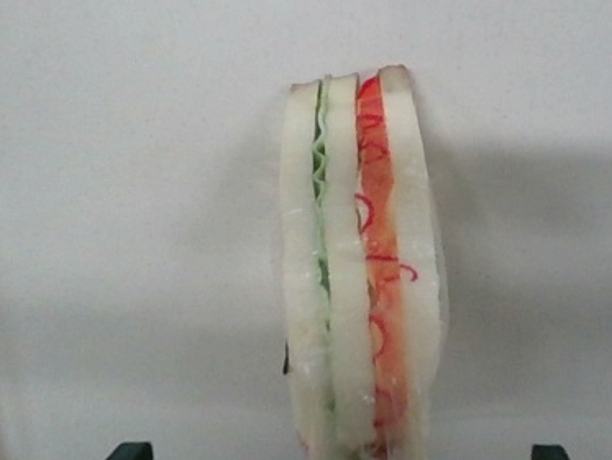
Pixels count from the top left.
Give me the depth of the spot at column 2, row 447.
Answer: It's 31cm away.
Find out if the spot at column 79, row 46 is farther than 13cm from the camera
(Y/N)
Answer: Y
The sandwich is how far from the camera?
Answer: It's 19cm away.
